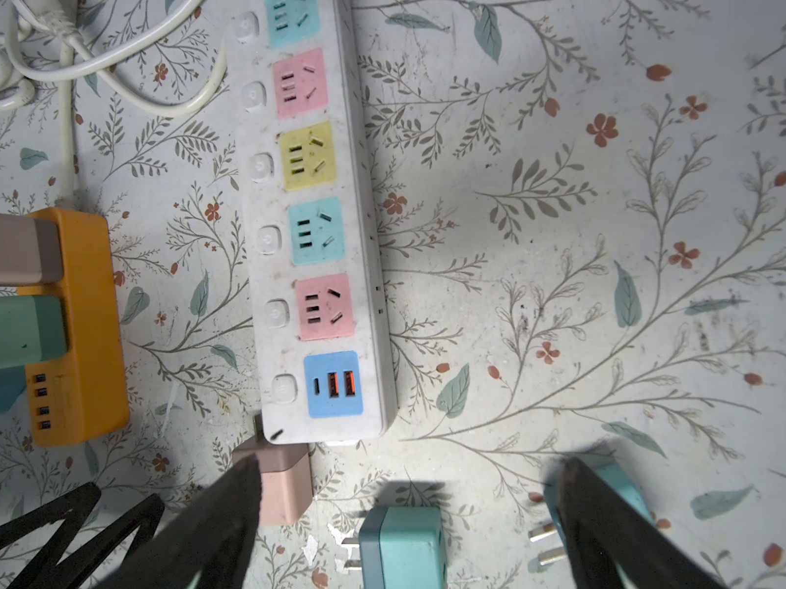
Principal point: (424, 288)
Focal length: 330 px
[request] Position of the white power strip w.r.t. the fingertips, camera axes x right, y down, z forward, in inches.
[reply] [-2.1, -1.8, 3.9]
[request] How far is the plug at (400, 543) from the closed-fingertip point along each camera axis (x right, y down, z forward)? Report x, y, z in inches, measured from the fingertips.
[reply] [-0.2, 3.3, 3.5]
